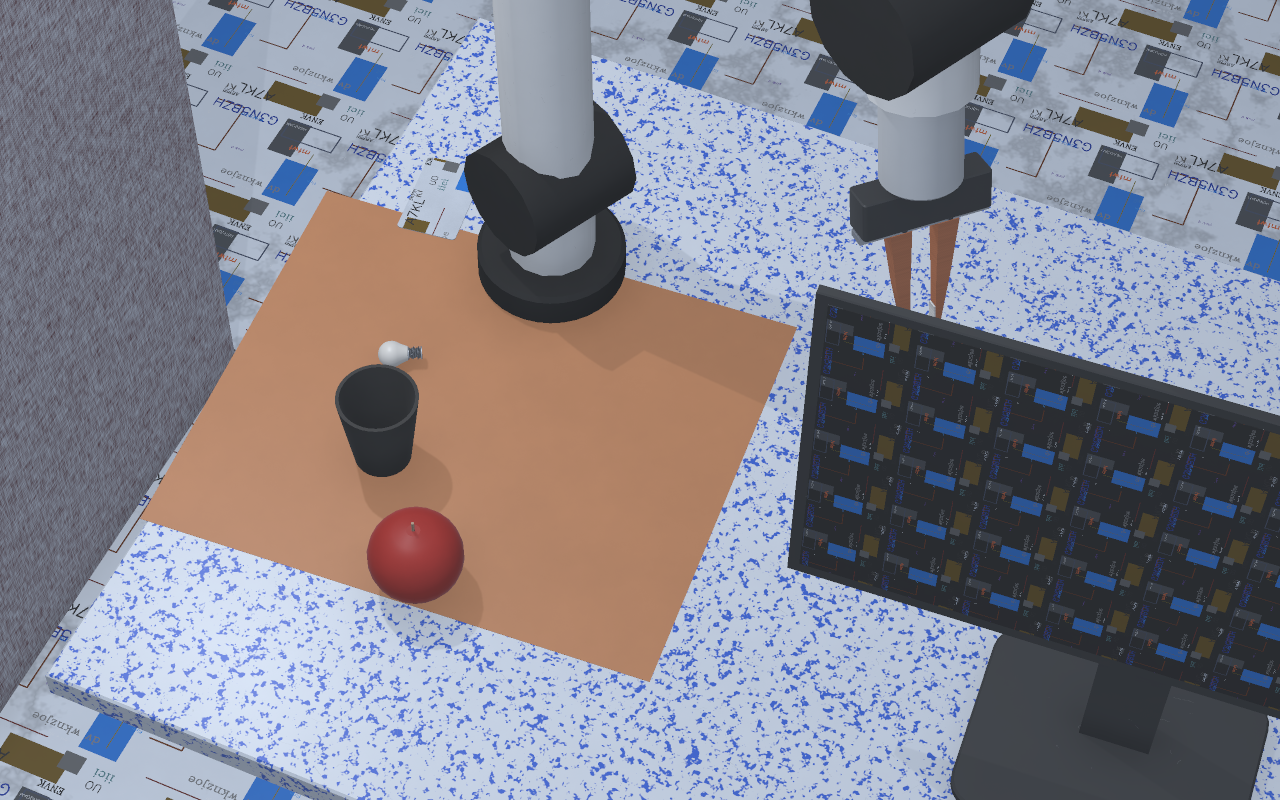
Prompt: i need the depth for the cup at (379, 417)
Response: Roughly 2.25 metres.

Prompt: what depth is the bulb at (397, 353) at
Response: Roughly 2.29 metres.

Prompt: In this picture, how far from the camera is the card at (438, 200)?
Response: Roughly 2.41 metres.

Prompt: What distance is there between the card at (438, 200) and the bulb at (397, 353)?
Response: Roughly 0.19 metres.

Prompt: How far back from the lens is pixel (720, 791)?
Response: Roughly 2.07 metres.

